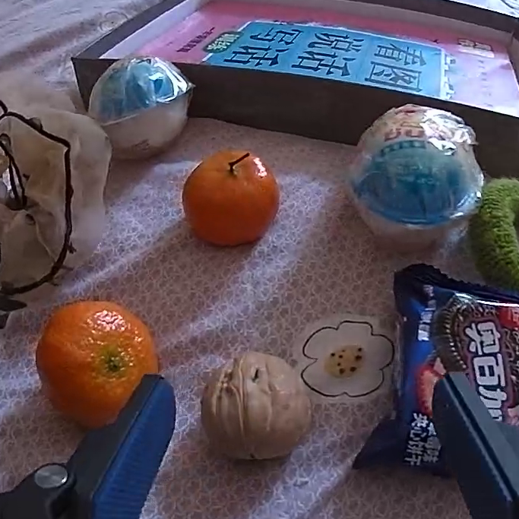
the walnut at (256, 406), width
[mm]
32
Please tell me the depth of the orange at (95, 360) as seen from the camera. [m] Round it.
0.12
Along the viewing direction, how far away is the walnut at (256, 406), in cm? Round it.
12
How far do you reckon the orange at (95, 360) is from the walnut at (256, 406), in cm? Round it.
5
